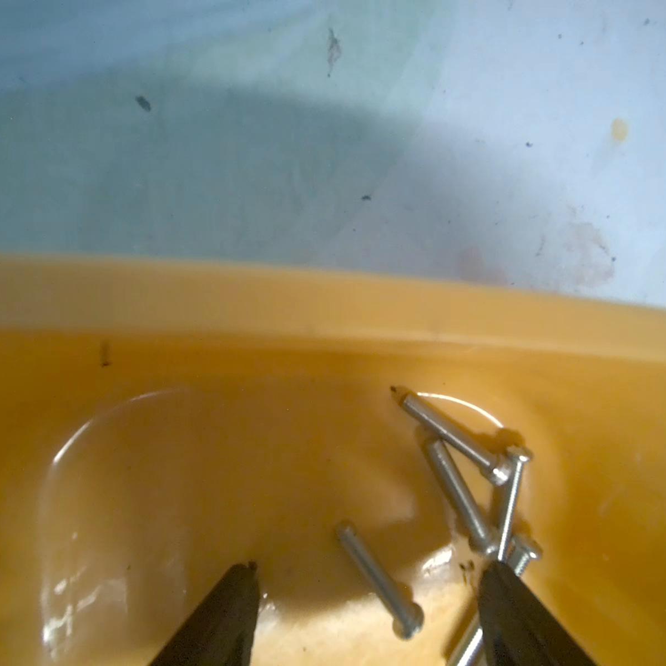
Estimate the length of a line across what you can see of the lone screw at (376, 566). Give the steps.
Actual size ≈ 3.4 cm
Opposite edges: (352, 526), (416, 633)
Size in pixels = √((416 - 352)² + (633 - 526)²) = 125 px
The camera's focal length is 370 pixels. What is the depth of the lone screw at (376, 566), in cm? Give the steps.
Distance = focal length × actual size / size in pixels = 370 × 3.4 / 125 = 10.1 cm
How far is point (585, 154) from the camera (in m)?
0.11
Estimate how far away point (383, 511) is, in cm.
10.1
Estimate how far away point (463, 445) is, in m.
0.10
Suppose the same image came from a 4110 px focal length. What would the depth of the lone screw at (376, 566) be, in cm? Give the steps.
Distance = focal length × actual size / size in pixels = 4110 × 3.4 / 125 = 111.8 cm
